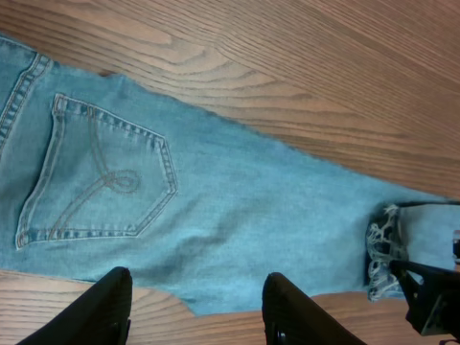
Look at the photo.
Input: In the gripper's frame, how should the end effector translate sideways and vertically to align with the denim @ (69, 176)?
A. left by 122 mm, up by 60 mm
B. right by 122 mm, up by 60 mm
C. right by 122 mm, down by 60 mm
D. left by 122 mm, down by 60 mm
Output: D. left by 122 mm, down by 60 mm
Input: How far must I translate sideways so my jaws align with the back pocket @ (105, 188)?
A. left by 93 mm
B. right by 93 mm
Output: A. left by 93 mm
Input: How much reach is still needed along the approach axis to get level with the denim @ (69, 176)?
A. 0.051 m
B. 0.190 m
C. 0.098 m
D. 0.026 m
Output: B. 0.190 m
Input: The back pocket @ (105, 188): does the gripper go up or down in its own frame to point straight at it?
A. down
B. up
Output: A. down
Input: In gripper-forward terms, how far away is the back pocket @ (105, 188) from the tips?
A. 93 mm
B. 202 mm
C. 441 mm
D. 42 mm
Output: B. 202 mm
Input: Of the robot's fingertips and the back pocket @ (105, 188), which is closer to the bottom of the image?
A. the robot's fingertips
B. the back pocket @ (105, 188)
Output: A. the robot's fingertips
